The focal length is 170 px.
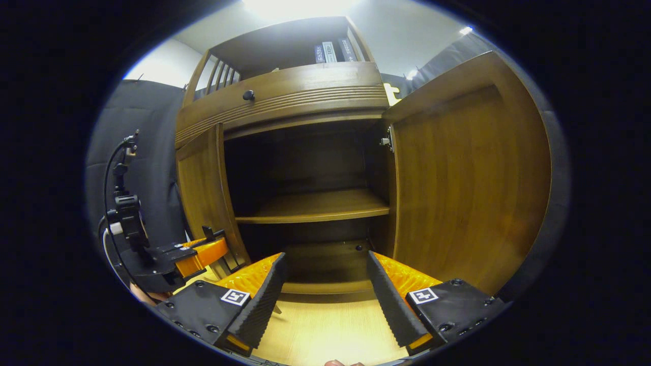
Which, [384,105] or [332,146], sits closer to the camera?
[384,105]

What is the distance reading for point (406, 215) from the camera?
23.8cm

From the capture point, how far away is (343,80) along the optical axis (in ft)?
0.74

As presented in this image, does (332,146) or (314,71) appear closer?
(314,71)

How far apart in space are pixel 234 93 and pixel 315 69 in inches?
6.66

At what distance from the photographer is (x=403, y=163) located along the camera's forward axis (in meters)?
0.23

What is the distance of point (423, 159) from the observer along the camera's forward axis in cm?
17.7

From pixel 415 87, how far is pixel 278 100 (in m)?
1.24

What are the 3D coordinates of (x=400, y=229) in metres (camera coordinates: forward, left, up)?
(0.261, -0.131, -0.086)

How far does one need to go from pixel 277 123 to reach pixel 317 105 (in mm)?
78

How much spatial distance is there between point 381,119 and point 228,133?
0.29 m

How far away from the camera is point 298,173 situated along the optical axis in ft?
1.96

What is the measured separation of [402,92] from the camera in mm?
958

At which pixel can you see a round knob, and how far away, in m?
[248, 95], 0.228 m

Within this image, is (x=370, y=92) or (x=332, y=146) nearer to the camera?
(x=370, y=92)

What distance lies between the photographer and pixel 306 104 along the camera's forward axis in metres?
0.24

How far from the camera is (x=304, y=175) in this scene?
1.965 ft

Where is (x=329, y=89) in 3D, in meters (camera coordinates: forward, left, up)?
(0.229, -0.005, 0.186)

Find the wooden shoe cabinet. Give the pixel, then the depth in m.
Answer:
(285, 96), 0.235 m

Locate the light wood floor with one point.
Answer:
(325,330)
